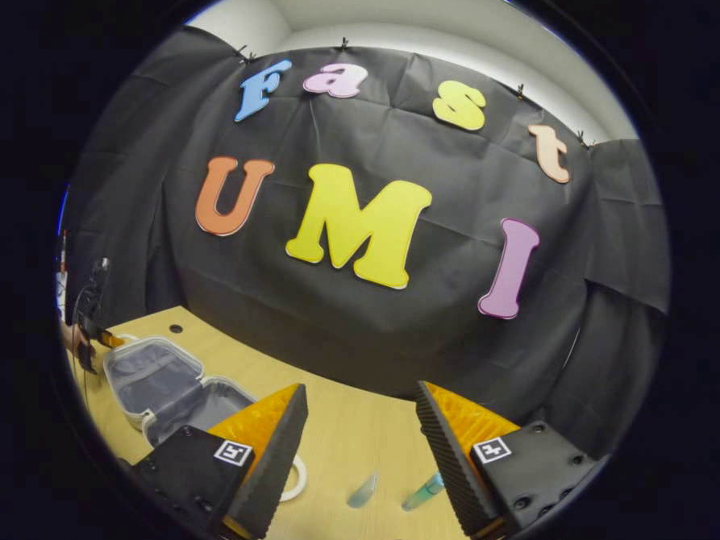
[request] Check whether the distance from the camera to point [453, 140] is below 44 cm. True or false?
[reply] False
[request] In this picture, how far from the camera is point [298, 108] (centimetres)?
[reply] ~75.6 cm
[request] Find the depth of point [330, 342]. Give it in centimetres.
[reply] ~70.8 cm
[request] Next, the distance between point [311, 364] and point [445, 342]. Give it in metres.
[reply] ~0.411 m
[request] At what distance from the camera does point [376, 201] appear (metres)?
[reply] ~0.683 m
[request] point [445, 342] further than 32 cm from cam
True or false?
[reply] True
